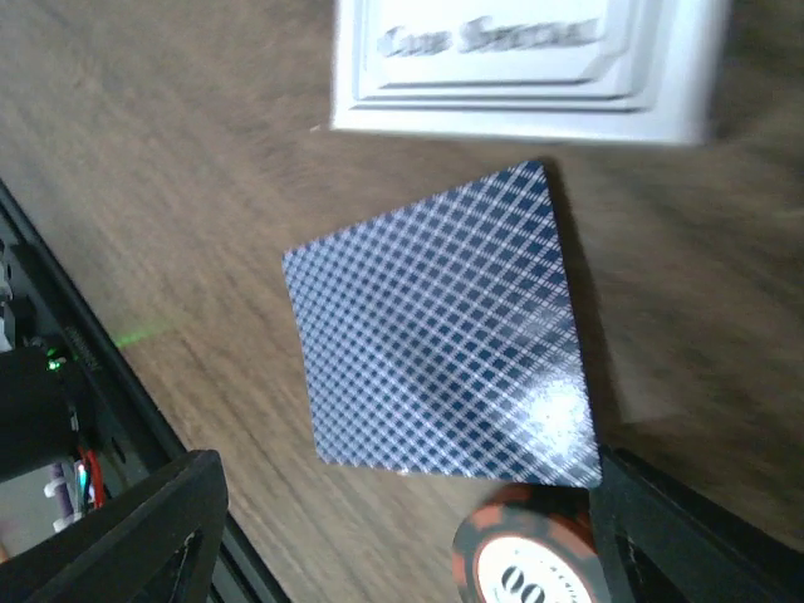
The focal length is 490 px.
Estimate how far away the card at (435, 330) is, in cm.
11.2
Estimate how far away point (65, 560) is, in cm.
5.5
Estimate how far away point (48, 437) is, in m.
0.232
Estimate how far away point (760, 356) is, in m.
0.078
